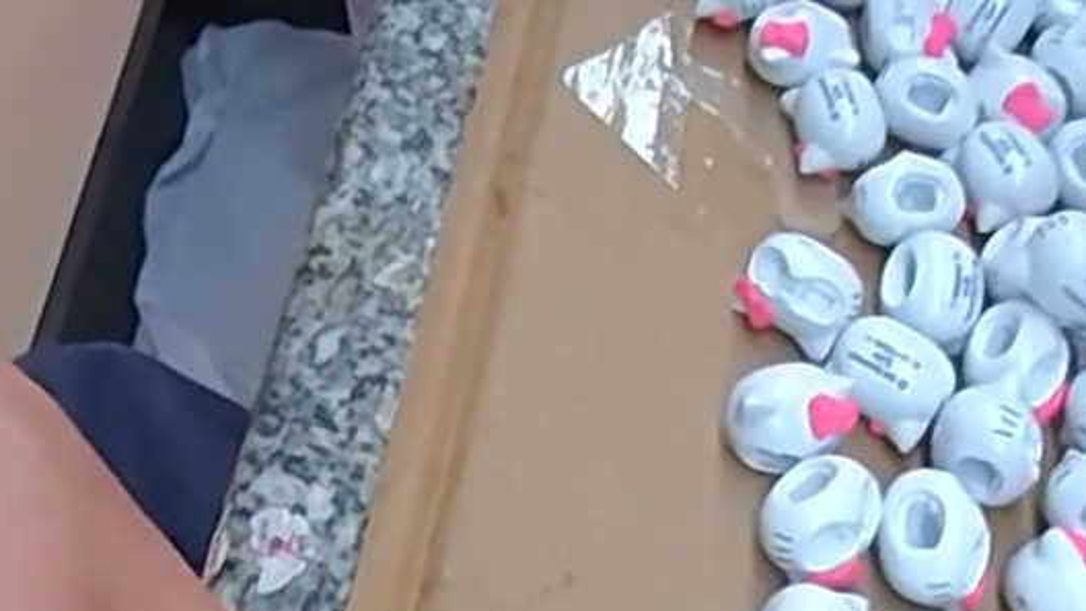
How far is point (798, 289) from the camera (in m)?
0.279
